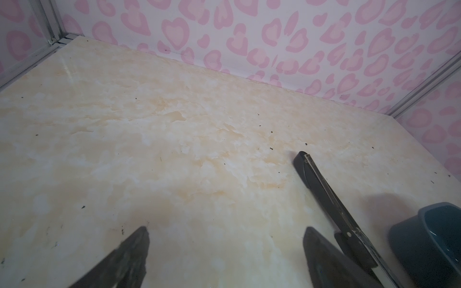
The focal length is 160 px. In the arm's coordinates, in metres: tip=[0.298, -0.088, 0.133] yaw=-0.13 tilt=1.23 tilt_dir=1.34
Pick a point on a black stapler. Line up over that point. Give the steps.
Black stapler: pixel (324, 189)
Going straight down, the gripper lands at: (191, 270)
Gap right in the image ~ 0.210 m
Gap up in the image ~ 0.106 m
Image right, in the arm's axes = (cos(yaw), sin(yaw)) = (cos(-0.13), sin(-0.13)) = (0.992, -0.130)
Image up, in the arm's axes = (-sin(yaw), cos(yaw)) = (0.130, 0.992)
Move = gap right * image right + gap up * image up = 0.210 * (0.992, -0.130) + 0.106 * (0.130, 0.992) = (0.222, 0.078) m
New position = tip + move = (0.298, -0.088) + (0.222, 0.078) = (0.520, -0.010) m
Distance to move = sqrt(0.222**2 + 0.078**2) = 0.235 m
Lined up to begin with (within 0.02 m)? 0.235 >= 0.02, so no
